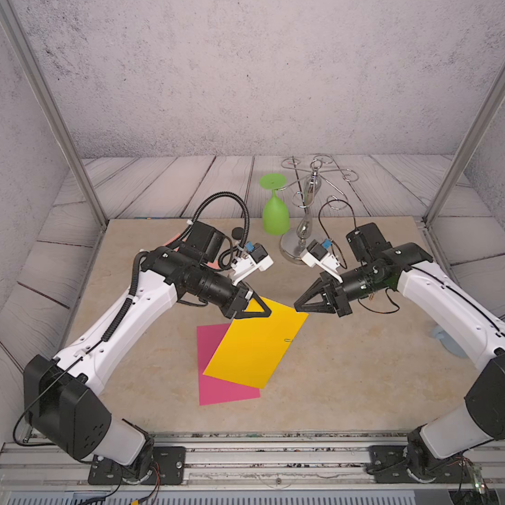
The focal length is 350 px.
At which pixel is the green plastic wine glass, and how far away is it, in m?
(275, 221), 1.016 m
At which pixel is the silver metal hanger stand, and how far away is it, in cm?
(321, 169), 92.5 cm
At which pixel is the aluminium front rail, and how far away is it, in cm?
(275, 466), 75.8 cm
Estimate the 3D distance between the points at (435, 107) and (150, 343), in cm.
102.2
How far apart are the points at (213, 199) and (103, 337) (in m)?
0.30
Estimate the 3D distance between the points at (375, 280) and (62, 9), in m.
0.90
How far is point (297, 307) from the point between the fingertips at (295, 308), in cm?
0.8
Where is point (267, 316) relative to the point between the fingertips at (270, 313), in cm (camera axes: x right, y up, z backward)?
-0.7, -0.3, 0.6
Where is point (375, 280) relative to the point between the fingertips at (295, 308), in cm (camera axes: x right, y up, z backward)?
13.3, 6.5, 8.7
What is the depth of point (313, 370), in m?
0.89
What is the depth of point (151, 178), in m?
1.14
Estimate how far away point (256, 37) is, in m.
0.83
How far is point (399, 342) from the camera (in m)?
0.93
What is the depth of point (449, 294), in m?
0.52
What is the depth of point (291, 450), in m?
0.78
